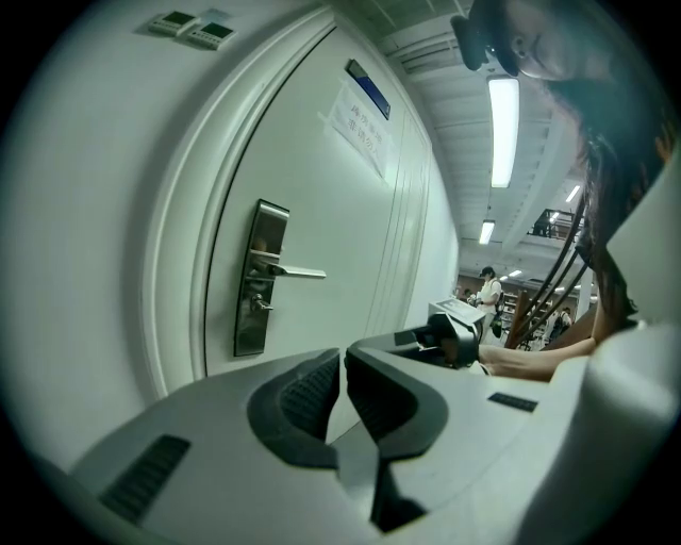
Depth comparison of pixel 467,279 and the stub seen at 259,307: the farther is pixel 467,279.
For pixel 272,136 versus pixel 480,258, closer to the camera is pixel 272,136.
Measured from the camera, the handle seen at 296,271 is 297 millimeters away.
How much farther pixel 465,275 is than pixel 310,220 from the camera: 3301 millimeters.
